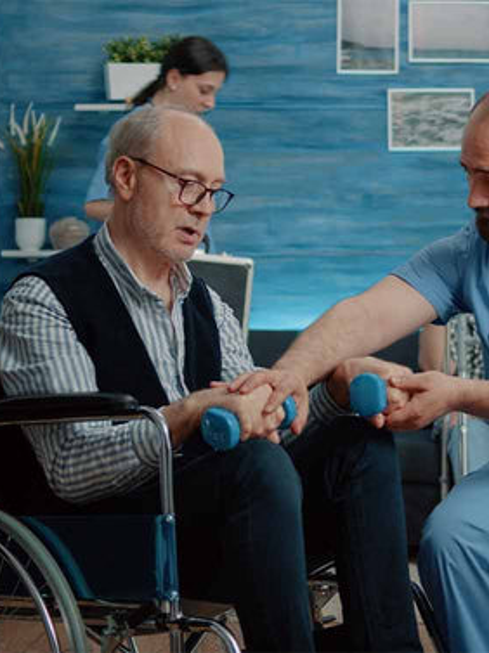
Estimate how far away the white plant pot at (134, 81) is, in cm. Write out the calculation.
Endpoints: (103, 72), (160, 72)
True span ≈ 21.6 cm
Span in pixels = 160 − 103 = 57 px
Focal length ≈ 1300 px
Depth = focal length × true span ÷ span in pixels = 1300 × 21.6 ÷ 57 = 492.6 cm
